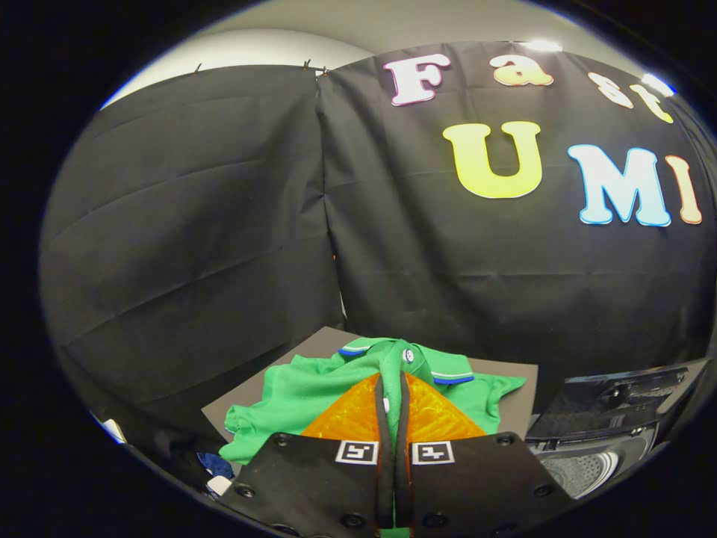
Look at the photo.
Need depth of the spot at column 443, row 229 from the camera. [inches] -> Somewhere near 31.1 inches.
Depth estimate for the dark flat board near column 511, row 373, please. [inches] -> Somewhere near 9.8 inches.
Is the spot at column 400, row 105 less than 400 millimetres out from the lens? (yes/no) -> no
